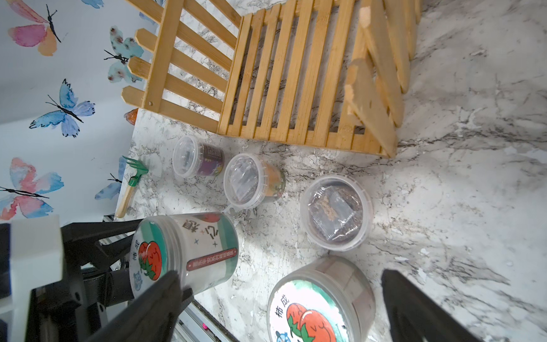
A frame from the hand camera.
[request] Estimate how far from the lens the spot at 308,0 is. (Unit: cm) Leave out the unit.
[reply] 30.7
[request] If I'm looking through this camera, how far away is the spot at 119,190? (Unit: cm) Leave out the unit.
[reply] 70.7
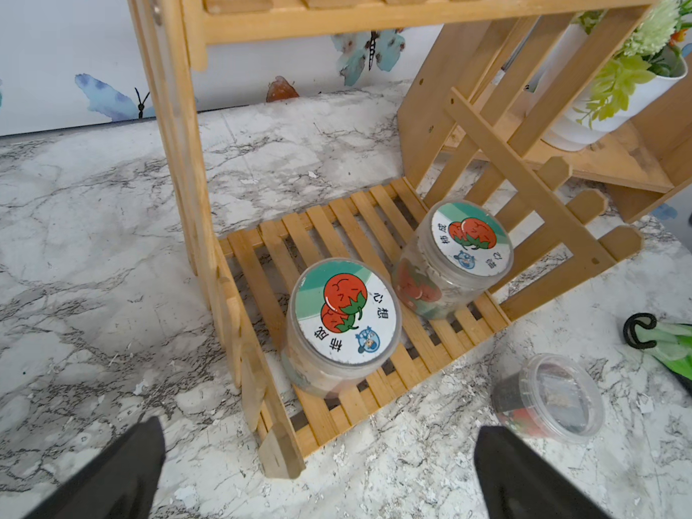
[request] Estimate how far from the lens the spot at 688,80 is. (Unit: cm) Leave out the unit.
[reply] 50.0
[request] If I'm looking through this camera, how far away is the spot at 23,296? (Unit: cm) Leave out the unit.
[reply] 28.2
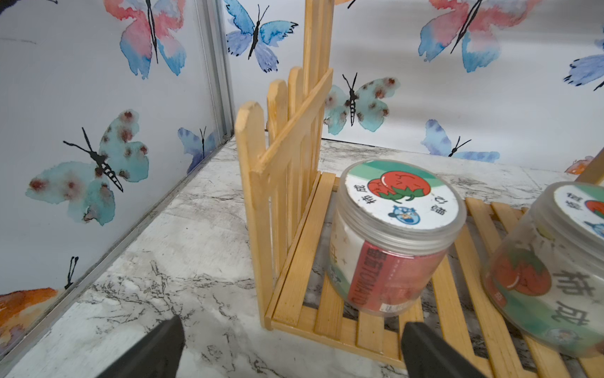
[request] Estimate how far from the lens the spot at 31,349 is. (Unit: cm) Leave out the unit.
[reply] 16.8
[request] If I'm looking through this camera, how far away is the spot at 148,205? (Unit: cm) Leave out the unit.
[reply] 36.7
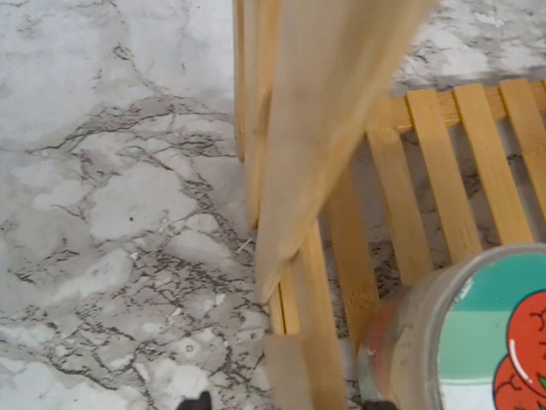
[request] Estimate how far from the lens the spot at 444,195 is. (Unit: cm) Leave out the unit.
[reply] 23.3
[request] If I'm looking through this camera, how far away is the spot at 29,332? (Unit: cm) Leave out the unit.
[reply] 22.1
